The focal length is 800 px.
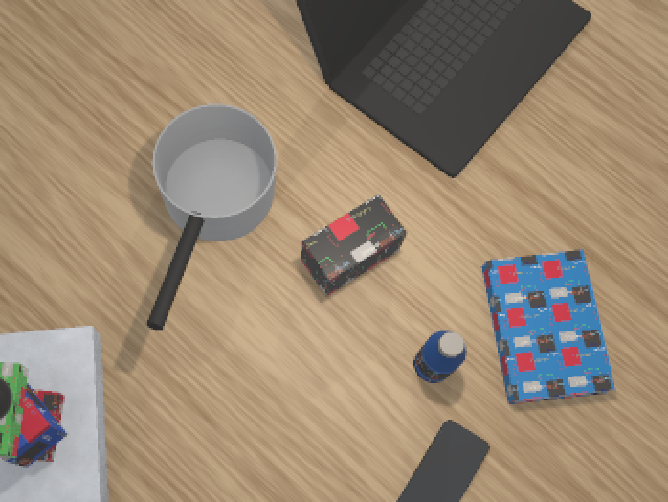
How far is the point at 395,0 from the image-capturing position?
127.9cm

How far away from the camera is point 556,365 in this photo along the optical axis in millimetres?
1101

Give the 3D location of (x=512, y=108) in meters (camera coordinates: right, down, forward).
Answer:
(0.263, -0.210, 1.250)

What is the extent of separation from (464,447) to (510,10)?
0.680 meters

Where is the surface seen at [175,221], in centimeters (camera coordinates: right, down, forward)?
(-23.2, -4.3, 115.5)

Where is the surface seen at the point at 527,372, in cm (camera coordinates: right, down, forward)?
(25.9, 16.5, 109.5)

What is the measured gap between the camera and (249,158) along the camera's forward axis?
1.201m

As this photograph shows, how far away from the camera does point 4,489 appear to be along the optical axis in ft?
3.162

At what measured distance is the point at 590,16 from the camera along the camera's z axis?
1.314m

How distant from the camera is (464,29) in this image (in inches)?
50.82

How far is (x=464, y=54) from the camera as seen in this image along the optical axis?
4.182 ft

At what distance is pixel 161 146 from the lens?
1.116 meters

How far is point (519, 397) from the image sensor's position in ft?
3.550

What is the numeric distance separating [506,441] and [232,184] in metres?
0.531
